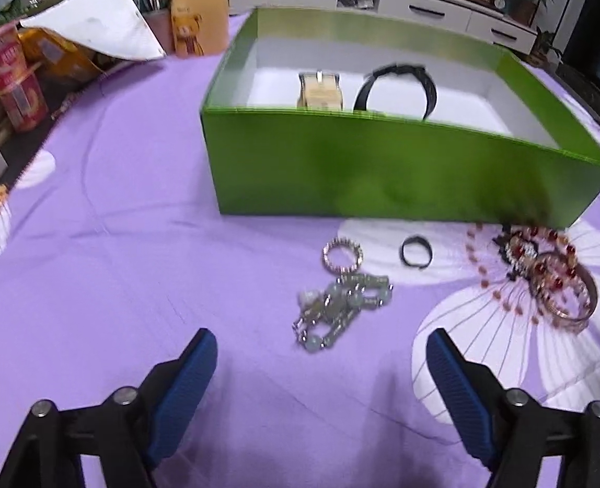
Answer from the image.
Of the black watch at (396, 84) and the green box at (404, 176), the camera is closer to the green box.
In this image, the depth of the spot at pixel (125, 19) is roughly 27.3 centimetres.
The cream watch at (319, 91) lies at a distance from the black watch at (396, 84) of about 18.1 centimetres.
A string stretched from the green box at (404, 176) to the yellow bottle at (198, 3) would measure 30.8 centimetres.
